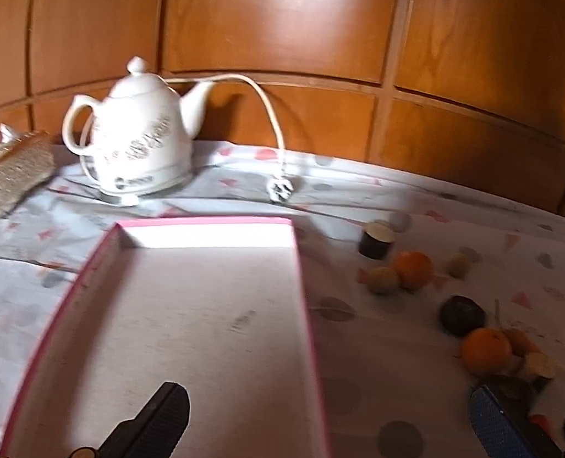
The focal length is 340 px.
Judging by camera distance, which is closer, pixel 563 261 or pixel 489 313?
pixel 489 313

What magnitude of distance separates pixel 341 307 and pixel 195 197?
0.820ft

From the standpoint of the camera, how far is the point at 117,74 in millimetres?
544

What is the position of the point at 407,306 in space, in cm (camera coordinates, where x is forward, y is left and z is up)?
(28.1, -11.1, -6.8)

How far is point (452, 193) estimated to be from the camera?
510 millimetres

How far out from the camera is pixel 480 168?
0.501 m

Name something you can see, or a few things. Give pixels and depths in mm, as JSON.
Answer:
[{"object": "empty pink tray", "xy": [222, 342], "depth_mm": 230}]

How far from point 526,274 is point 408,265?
19.9cm

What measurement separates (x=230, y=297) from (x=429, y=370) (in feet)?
0.554

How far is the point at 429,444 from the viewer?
161 mm

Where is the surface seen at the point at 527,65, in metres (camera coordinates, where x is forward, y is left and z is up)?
(0.396, -0.374, 0.290)

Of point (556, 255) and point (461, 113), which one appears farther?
point (461, 113)

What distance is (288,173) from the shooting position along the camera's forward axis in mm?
528

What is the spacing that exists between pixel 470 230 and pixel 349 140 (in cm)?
24.4

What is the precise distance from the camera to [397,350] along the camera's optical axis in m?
0.233

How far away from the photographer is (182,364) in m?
0.210

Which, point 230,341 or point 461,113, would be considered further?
point 461,113

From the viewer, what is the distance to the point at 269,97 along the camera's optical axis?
1.715 ft
